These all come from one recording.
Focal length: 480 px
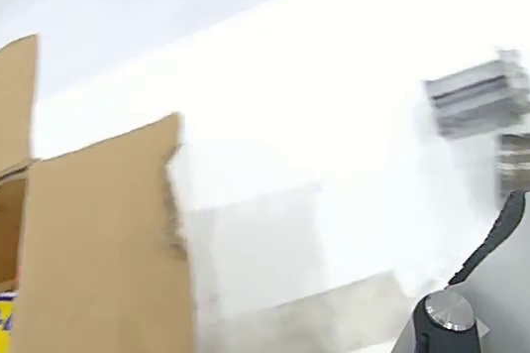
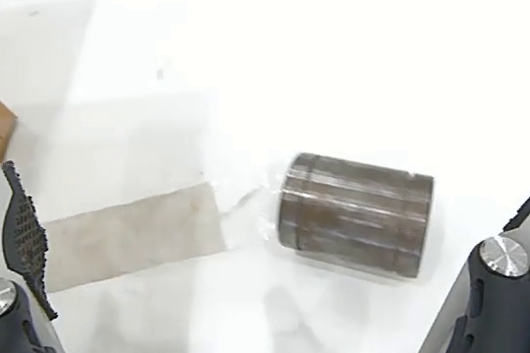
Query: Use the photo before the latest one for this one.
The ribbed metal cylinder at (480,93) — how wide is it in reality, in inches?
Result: 2.6
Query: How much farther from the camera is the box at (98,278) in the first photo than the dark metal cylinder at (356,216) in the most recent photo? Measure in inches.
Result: 1.8
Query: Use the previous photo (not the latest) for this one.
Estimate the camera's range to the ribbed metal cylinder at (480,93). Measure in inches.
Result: 12.6
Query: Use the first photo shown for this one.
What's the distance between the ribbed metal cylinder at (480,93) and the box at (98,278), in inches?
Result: 10.9
